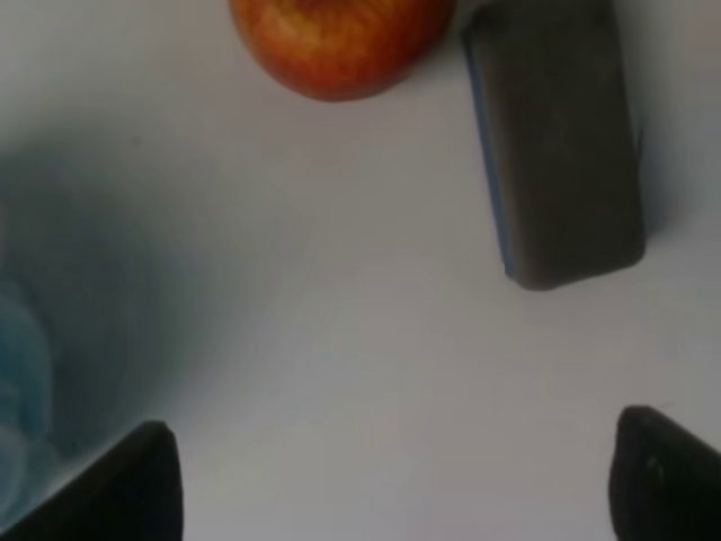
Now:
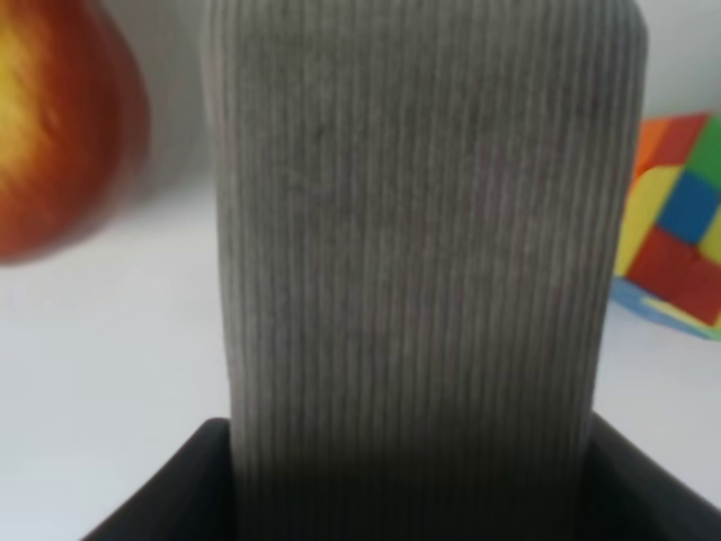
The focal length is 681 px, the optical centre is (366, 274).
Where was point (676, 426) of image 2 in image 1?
out of view
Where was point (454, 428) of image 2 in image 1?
out of view
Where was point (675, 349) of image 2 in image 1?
out of view
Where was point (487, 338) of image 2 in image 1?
out of view
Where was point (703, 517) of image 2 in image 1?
on the gripper
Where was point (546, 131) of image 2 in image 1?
out of view
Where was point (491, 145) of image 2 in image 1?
out of view
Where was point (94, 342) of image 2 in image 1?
[417, 187]
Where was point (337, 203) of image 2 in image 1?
out of view
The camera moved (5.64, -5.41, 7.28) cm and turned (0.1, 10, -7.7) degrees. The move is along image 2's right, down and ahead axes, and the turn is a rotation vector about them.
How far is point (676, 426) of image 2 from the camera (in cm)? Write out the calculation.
Same point in image 1: out of view, so can't triangulate
Estimated depth ≈ 26.0 cm
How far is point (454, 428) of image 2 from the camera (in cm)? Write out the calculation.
Same point in image 1: out of view, so can't triangulate
Estimated depth ≈ 9.8 cm
